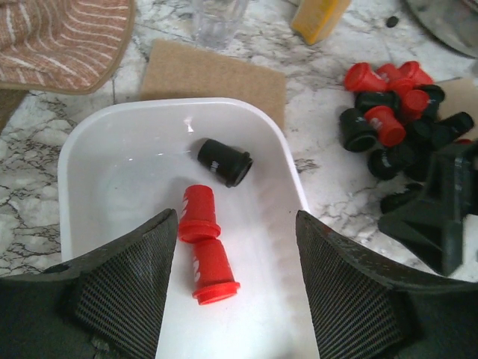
From the camera's view, relative to the storage basket at pixel (128, 180), the yellow bottle is on the right.
Toward the storage basket at pixel (128, 180), the yellow bottle must move in the image in this vertical direction: down.
